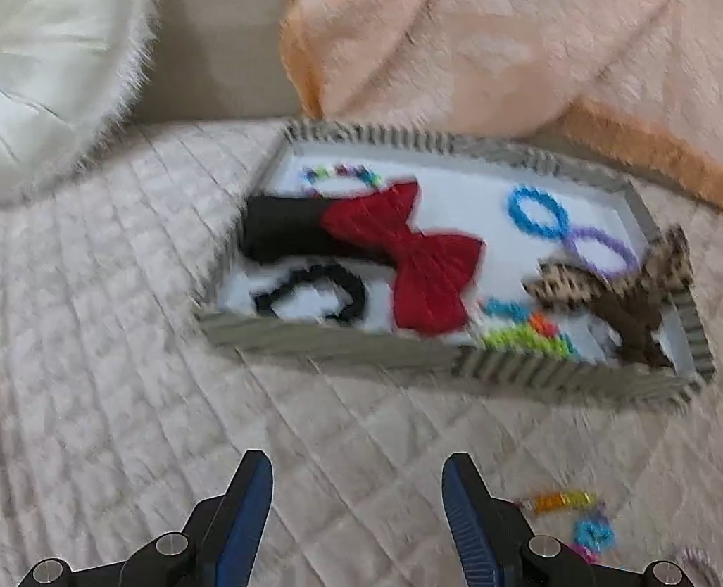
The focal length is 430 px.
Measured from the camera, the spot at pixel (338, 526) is 18.3 cm away.
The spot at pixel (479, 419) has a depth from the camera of 22.7 cm.
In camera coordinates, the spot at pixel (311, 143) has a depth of 39.0 cm.
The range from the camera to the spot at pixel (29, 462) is 18.9 cm.
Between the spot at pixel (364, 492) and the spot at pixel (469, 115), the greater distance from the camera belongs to the spot at pixel (469, 115).
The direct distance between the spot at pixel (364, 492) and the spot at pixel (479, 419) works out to 7.6 cm.
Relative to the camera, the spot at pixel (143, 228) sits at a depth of 33.8 cm.
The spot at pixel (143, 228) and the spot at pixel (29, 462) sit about 21.5 cm from each other.
